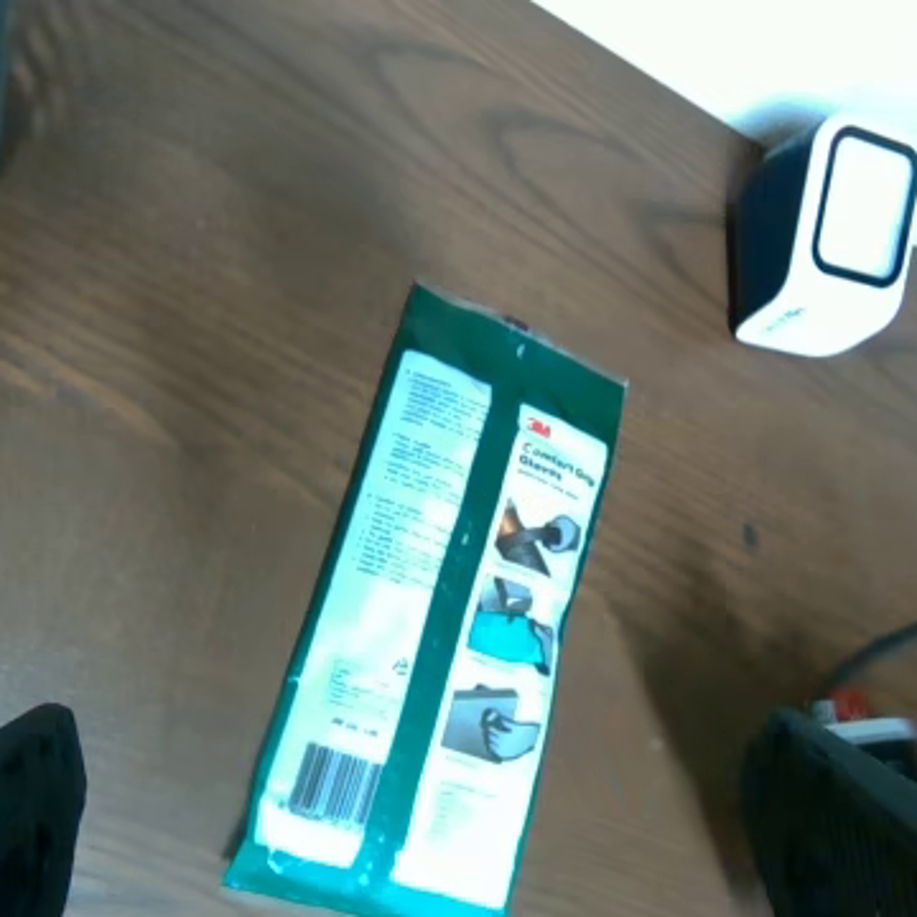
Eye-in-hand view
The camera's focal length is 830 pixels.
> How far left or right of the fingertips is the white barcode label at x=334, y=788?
left 3.2 centimetres
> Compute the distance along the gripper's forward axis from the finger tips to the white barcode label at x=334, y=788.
19.4 centimetres
